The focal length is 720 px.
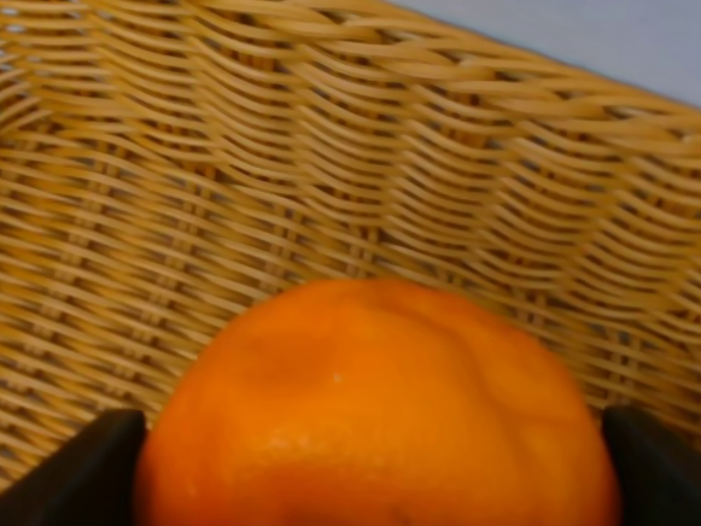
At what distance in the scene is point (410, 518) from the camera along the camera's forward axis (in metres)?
0.08

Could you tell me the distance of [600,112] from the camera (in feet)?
0.49

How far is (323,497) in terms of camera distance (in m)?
0.08

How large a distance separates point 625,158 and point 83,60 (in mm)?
132

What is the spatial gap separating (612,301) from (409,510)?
0.13 metres

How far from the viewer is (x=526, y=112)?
0.499ft

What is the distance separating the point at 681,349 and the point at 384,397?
5.52 inches

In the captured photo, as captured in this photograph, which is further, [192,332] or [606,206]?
[192,332]

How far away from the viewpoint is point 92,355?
7.71 inches

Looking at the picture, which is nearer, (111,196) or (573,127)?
(573,127)

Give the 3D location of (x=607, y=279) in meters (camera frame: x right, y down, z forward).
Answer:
(0.066, 0.004, 0.188)

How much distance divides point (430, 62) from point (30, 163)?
119 millimetres

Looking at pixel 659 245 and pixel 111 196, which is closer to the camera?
pixel 659 245

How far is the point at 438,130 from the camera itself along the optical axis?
0.547 feet

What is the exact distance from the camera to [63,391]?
19.3cm

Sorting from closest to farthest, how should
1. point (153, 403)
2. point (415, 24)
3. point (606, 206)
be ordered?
point (415, 24), point (606, 206), point (153, 403)

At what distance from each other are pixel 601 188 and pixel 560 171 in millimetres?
12

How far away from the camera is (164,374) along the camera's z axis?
0.20 meters

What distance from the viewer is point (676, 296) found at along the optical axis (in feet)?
0.61

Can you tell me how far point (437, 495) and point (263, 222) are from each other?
0.13 metres

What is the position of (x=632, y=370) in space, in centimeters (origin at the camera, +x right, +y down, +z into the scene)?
(7.6, 2.9, 19.6)

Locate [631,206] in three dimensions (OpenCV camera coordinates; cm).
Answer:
(6.6, -1.3, 17.1)

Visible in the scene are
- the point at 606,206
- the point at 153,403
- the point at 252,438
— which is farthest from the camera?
the point at 153,403
